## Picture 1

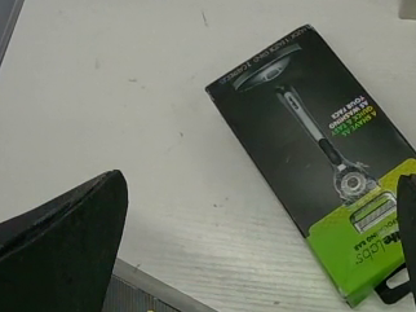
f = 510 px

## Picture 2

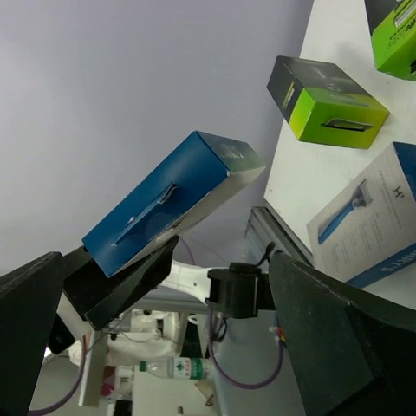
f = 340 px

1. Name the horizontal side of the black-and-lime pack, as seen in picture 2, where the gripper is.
left
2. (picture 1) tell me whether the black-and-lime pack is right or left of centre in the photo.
right
